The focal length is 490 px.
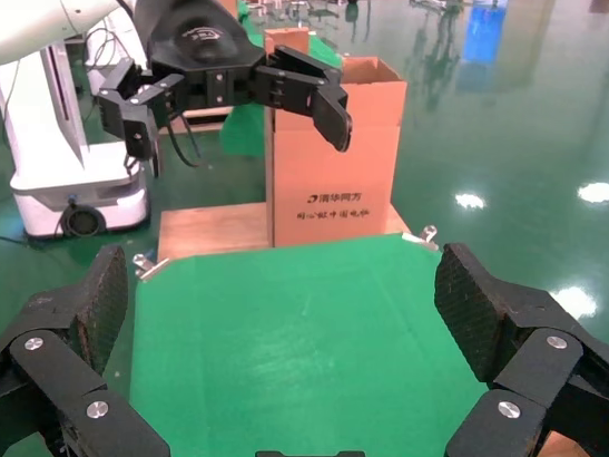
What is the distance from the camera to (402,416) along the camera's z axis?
657 mm

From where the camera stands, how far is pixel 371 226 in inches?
55.35

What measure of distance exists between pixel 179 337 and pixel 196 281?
13.9 centimetres

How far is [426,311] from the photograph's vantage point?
83.1cm

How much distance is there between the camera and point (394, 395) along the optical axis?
0.684 metres

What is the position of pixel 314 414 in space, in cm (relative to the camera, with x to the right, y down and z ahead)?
(1.2, 24.9, 65.2)

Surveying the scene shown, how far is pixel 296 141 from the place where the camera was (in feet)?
3.997

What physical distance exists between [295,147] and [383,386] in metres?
0.692

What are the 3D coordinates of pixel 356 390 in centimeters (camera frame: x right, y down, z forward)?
(7.1, 22.7, 68.8)

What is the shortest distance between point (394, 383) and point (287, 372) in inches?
6.00

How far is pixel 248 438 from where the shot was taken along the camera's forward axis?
0.616 metres

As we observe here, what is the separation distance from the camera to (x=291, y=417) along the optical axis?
0.645 m

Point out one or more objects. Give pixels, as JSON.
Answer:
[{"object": "tall carton", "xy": [333, 157]}]

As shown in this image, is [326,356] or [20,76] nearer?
[326,356]

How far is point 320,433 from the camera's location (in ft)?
2.061

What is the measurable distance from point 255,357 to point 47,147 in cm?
138.8
